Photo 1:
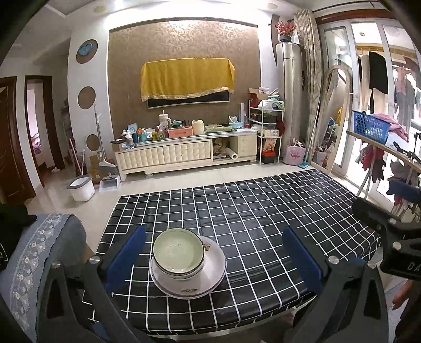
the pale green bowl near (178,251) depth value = 0.306 metres
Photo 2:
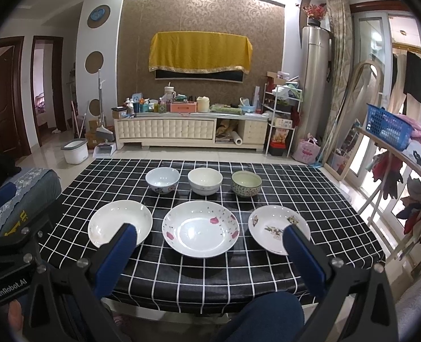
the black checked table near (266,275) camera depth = 0.326 metres
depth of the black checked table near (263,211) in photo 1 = 0.580 metres
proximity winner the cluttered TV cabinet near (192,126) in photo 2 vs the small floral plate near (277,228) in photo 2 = the small floral plate
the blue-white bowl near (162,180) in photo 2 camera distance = 0.592 metres
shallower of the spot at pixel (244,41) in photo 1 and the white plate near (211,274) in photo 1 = the white plate near (211,274) in photo 1
